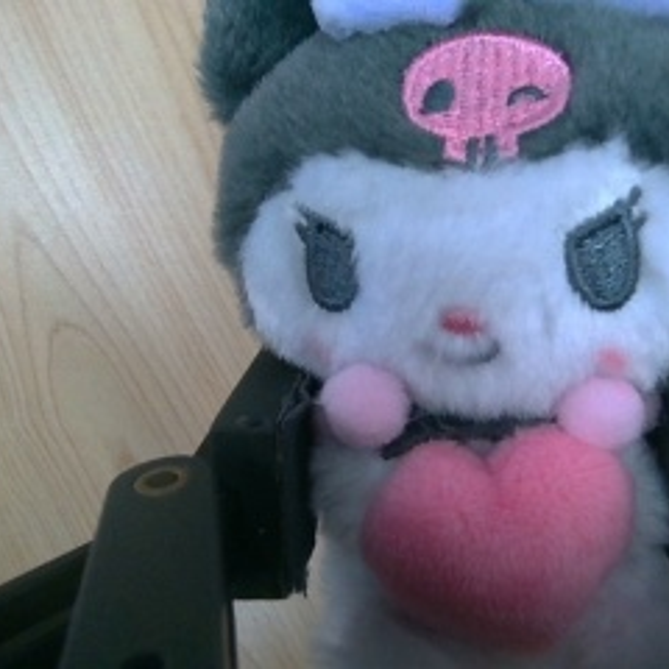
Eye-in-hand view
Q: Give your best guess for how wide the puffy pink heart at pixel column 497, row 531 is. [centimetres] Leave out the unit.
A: 2.8
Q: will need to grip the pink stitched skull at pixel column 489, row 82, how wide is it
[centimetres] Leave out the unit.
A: 1.5
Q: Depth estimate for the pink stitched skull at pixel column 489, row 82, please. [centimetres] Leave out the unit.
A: 6.8
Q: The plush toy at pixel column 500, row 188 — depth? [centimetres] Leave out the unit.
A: 7.0
